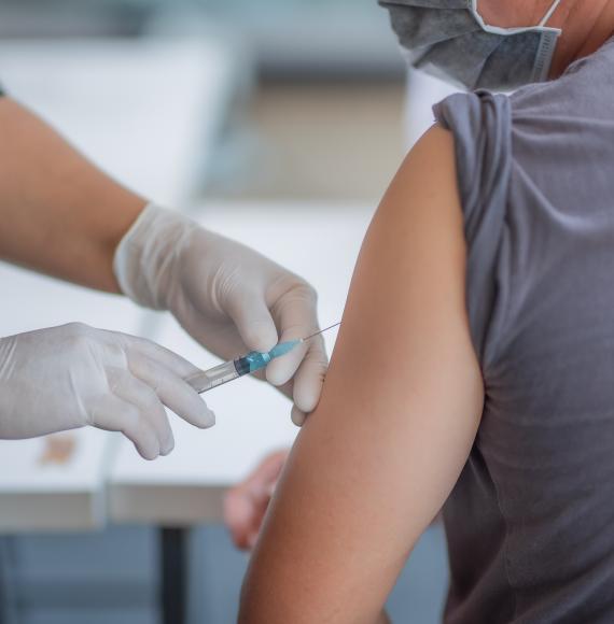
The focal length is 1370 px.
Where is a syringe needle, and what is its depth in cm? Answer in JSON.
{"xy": [320, 331], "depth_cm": 87.9}
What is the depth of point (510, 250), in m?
0.70
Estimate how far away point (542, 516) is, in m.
0.75
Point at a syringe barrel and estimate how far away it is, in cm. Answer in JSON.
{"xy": [213, 377], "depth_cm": 85.9}
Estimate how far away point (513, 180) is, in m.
0.70
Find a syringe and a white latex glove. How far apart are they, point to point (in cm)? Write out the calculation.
Syringe: at (243, 365), depth ≈ 84.9 cm
White latex glove: at (224, 298), depth ≈ 92.1 cm
Gap in the image plane ≈ 4.5 cm
Depth gap = 92.1 - 84.9 = 7.2 cm
Straight-line distance = √(gap in the image plane² + depth gap²) = √(4.5² + 7.2²) = 8.5 cm
